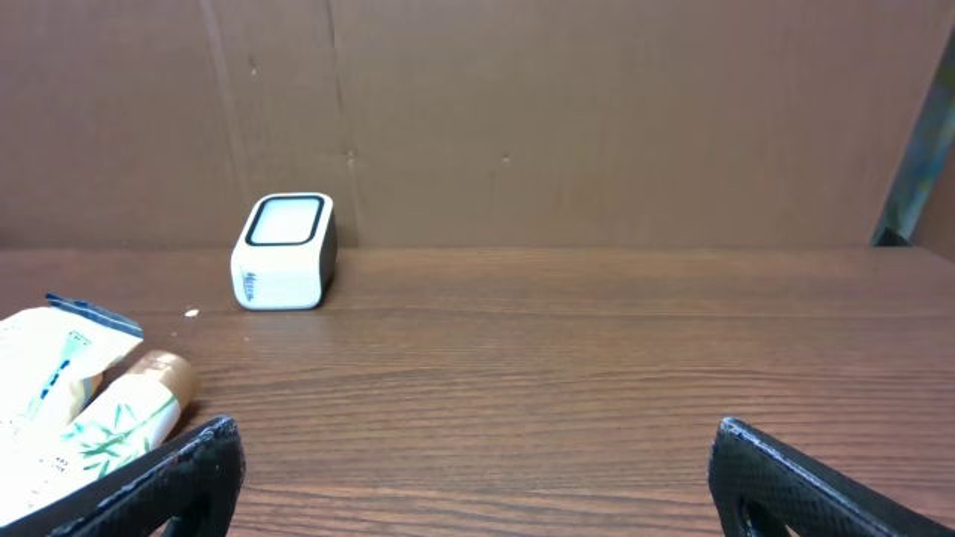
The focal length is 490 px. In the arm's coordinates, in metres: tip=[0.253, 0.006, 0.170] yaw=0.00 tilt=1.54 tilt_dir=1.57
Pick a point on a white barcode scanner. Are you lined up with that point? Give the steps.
White barcode scanner: pixel (287, 246)
Spot straight below the gripper: below the picture
Error right in the picture ~ -0.194 m
Error up in the picture ~ 0.378 m
Picture right, in the arm's axes = (cos(yaw), sin(yaw)) = (cos(0.00), sin(0.00)) = (1.000, 0.000)
Picture up, in the arm's axes = (-sin(yaw), cos(yaw)) = (0.000, 1.000)
Move = error right * picture right + error up * picture up = -0.194 * (1.000, 0.000) + 0.378 * (0.000, 1.000) = (-0.194, 0.378) m
Target = tip + move = (0.253, 0.006) + (-0.194, 0.378) = (0.059, 0.384) m
Length of the move = sqrt((-0.194)**2 + 0.378**2) = 0.425 m
Lined up (within 0.02 m)? 0.425 >= 0.02, so no
